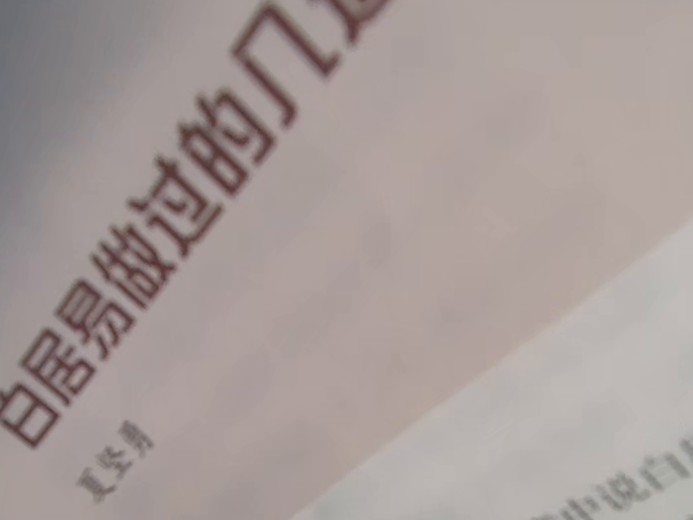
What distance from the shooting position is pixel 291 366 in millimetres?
64

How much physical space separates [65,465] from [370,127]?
0.155 ft

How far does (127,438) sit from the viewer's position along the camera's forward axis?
0.226ft

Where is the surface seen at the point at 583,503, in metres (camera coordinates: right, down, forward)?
(0.024, 0.024, 0.067)

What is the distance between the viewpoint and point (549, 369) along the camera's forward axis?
2.43 inches

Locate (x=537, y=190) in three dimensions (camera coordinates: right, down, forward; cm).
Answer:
(1.5, -0.5, 5.6)

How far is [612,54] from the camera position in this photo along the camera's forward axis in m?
0.053

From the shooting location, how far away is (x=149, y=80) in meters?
0.058

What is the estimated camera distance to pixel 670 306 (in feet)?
0.191

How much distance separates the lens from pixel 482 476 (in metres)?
0.068

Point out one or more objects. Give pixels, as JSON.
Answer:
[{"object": "printed band", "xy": [302, 215]}]

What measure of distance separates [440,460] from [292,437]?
16 millimetres

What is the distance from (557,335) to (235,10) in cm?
3.8

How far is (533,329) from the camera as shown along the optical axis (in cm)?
6.0

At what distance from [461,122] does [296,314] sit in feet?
0.070
